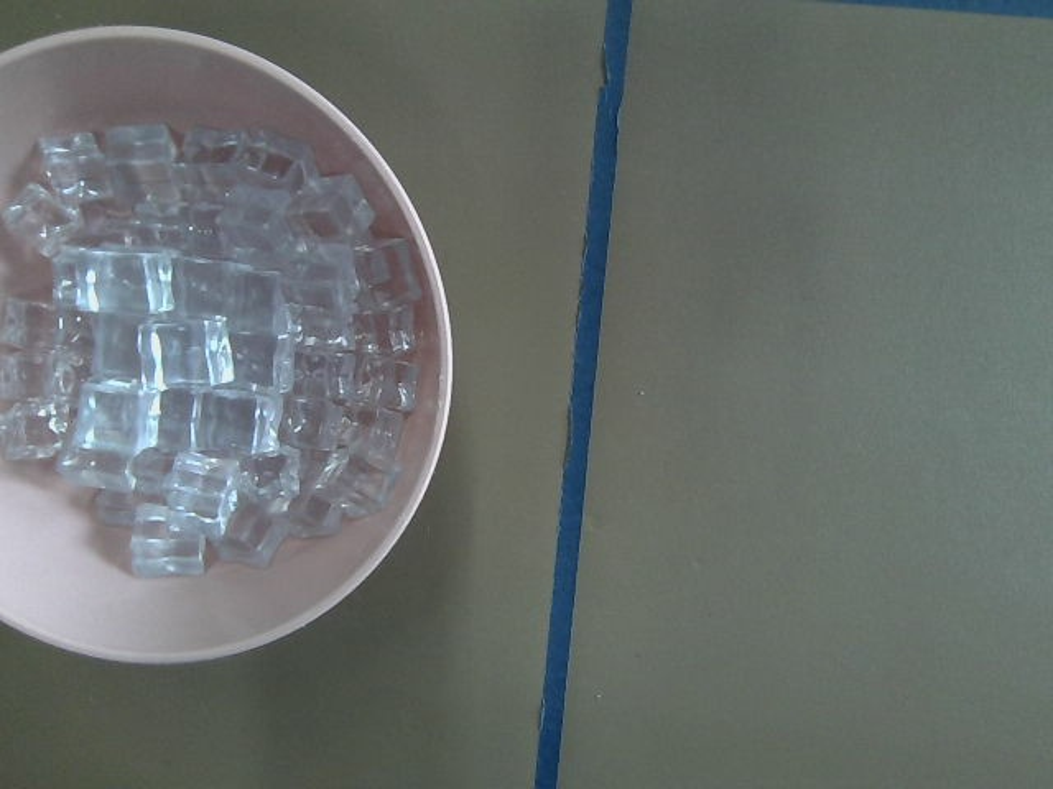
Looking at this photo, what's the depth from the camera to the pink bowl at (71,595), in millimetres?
273 millimetres.
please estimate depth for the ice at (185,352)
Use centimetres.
28.2 centimetres.
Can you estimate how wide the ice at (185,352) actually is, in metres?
0.034 metres.
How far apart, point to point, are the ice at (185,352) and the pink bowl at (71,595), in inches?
3.8 inches.
